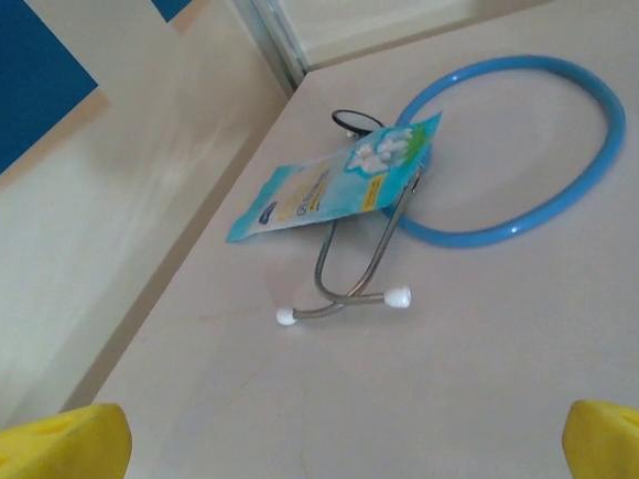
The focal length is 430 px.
What forward advance puts the fingertips level with the blue tube at [583, 77]?
24.7 cm

Please tell me how far I should go up or down in the gripper's frame to center on the blue tube at [583, 77].
6.0 cm up

Should the end effector go left or right so it's aligned with the light-blue packet at [363, 176]?
right

Moving forward 32 cm along where it's aimed, does the hand stay short of the light-blue packet at [363, 176]? (yes/no)
no

What's the sideways correction so the jaws line up with the blue tube at [583, 77]?
16.2 cm to the right

